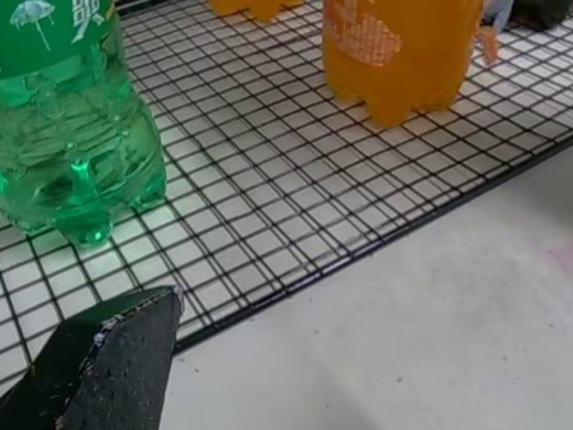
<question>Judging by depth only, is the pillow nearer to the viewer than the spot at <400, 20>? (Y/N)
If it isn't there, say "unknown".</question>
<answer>unknown</answer>
<question>What's the straight distance from the spot at <347, 81> over to the green bottle near <17, 63>? If it isn't there, say "unknown".</question>
<answer>0.126 metres</answer>
<question>Which sits further from the lens, the spot at <544, 31> or the spot at <420, 313>?</question>
<answer>The spot at <544, 31></answer>
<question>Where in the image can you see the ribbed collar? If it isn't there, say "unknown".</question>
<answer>unknown</answer>
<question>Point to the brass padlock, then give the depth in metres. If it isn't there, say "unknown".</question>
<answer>unknown</answer>
